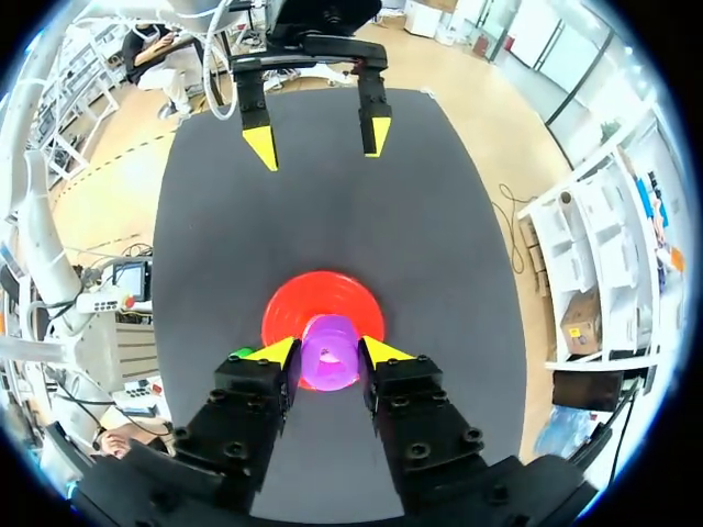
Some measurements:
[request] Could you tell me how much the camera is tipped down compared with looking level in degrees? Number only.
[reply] 75
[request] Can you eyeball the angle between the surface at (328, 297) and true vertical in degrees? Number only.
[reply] 86
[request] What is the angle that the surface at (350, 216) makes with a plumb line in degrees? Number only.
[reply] 90
